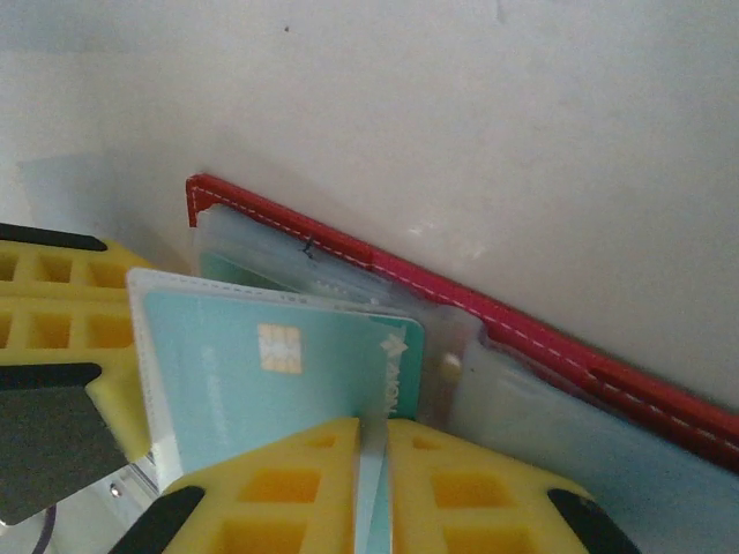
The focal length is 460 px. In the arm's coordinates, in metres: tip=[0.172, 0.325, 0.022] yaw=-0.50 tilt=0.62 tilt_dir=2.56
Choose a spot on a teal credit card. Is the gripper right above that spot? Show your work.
Teal credit card: at (290, 359)
Where the gripper would land: (373, 439)
Error right in the image ≈ -0.014 m
Error up in the image ≈ 0.019 m
Image right, in the arm's axes = (cos(yaw), sin(yaw)) = (cos(-0.50), sin(-0.50)) = (0.878, -0.479)
Image up, in the arm's axes = (-sin(yaw), cos(yaw)) = (0.479, 0.878)
Move = error right × image right + error up × image up = -0.014 × (0.878, -0.479) + 0.019 × (0.479, 0.878) = (-0.003, 0.023) m
New position = tip + move = (0.172, 0.325) + (-0.003, 0.023) = (0.169, 0.348) m
Distance to move = √((-0.003)² + 0.023²) = 0.023 m
Lined up (within 0.02 m)? 0.023 ≥ 0.02, so no
